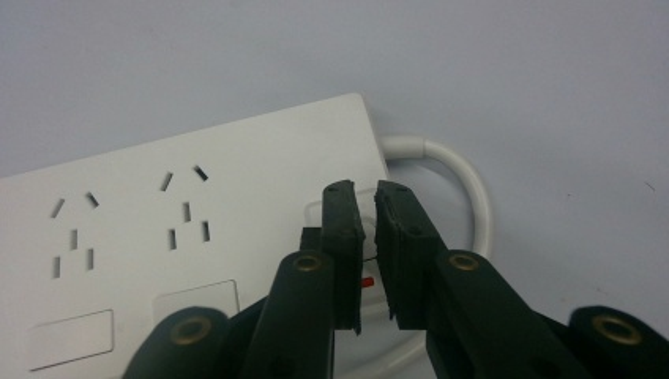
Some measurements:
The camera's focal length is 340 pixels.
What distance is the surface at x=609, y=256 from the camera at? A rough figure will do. 14 cm
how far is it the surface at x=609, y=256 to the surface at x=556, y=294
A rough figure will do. 3 cm
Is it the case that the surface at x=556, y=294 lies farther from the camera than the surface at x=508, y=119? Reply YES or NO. NO
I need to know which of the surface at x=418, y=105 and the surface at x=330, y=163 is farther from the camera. the surface at x=418, y=105
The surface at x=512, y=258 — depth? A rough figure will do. 14 cm
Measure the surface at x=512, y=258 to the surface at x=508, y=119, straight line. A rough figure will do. 6 cm
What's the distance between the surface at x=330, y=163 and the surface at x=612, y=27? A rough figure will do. 16 cm
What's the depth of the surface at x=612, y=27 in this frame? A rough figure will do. 17 cm
